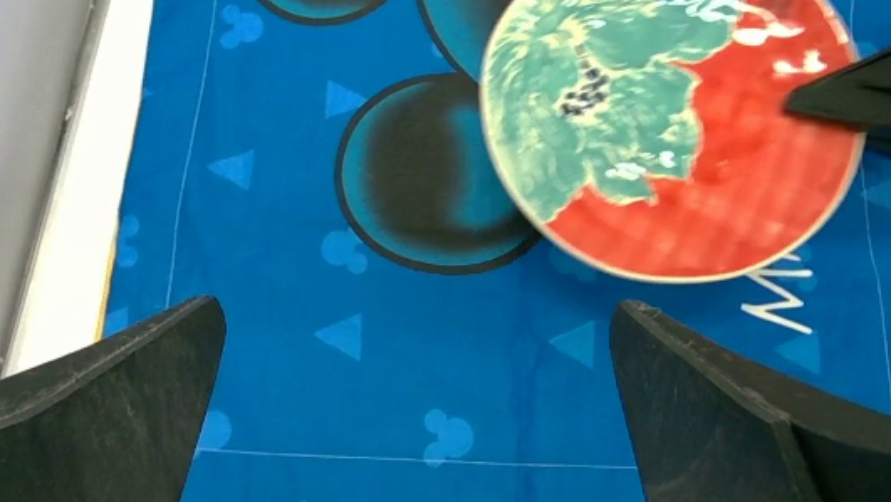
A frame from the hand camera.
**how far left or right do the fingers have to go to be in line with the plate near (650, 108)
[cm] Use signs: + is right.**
13

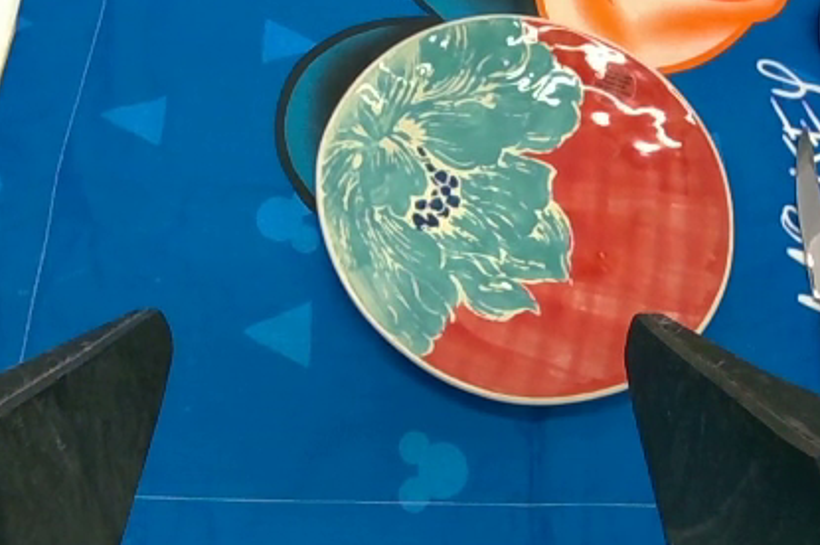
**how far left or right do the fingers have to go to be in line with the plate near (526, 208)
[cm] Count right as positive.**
6

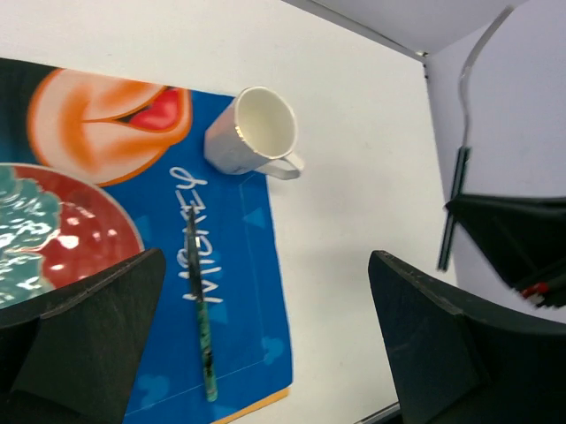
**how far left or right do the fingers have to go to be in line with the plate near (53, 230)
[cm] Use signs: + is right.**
-21

